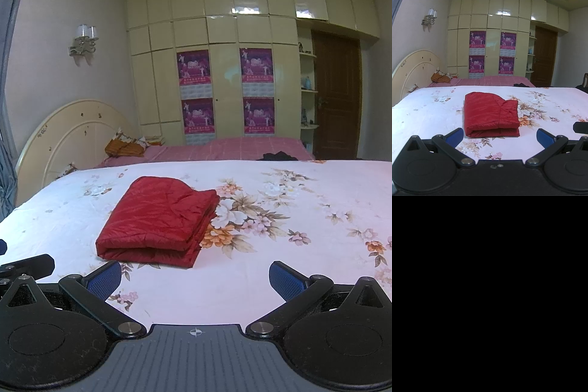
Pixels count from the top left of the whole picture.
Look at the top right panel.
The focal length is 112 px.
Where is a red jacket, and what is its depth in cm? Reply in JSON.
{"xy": [491, 114], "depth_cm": 44.5}
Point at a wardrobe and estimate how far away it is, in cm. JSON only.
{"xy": [488, 45], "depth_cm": 248.5}
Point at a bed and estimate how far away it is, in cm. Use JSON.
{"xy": [563, 102], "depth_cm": 77.5}
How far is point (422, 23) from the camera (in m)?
1.097
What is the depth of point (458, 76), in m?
2.703
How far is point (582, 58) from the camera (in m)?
2.153
